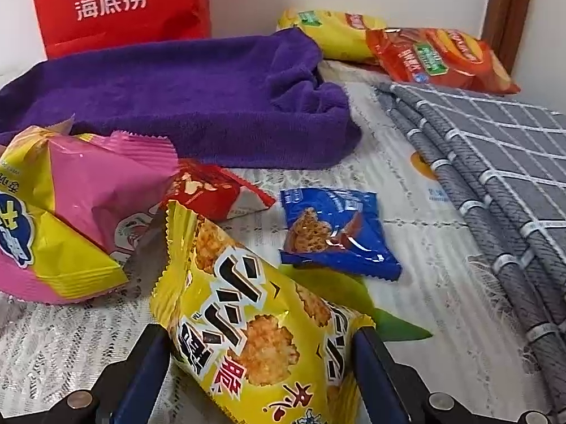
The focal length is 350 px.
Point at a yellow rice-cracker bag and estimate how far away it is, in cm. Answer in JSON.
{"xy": [261, 343], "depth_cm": 9.2}
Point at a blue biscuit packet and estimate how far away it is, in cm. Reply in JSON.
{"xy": [333, 226], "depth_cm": 15.7}
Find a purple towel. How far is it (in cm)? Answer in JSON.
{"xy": [246, 101], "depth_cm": 27.6}
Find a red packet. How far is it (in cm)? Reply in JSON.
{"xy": [208, 190], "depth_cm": 15.8}
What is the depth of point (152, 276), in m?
0.16
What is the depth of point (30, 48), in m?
0.44
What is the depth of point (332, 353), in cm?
9.9
